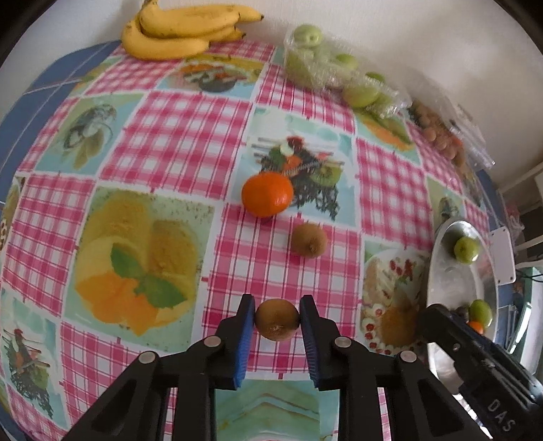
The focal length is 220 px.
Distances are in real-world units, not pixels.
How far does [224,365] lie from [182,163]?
0.159 meters

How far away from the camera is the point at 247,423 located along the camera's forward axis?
4.24 inches

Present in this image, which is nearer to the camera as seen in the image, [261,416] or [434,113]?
[261,416]

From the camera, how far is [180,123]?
0.187 metres

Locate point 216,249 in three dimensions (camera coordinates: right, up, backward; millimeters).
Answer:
(-40, -21, -155)

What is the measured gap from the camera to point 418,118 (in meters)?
0.317

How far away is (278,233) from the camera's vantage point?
0.560ft

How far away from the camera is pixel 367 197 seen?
8.17 inches

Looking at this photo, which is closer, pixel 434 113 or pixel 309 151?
pixel 309 151

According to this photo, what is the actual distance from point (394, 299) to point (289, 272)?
0.364 feet

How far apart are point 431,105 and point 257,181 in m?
0.442

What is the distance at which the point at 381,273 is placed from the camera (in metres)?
0.180

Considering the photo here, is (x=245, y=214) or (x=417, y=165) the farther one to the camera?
(x=417, y=165)

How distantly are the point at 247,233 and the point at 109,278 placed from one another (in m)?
0.114

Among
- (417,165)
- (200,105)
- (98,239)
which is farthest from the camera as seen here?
(417,165)

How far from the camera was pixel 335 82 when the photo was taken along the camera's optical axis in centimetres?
22.3

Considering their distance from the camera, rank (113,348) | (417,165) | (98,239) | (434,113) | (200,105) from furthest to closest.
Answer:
(434,113) → (417,165) → (200,105) → (98,239) → (113,348)

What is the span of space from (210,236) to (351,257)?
4.66 inches

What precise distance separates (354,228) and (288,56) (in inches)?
8.63

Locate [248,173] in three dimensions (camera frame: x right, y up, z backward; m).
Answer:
(-0.019, 0.041, -0.184)

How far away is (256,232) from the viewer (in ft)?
0.547

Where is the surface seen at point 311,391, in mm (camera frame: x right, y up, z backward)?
(31, -131, -129)

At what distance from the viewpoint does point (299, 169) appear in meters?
0.198
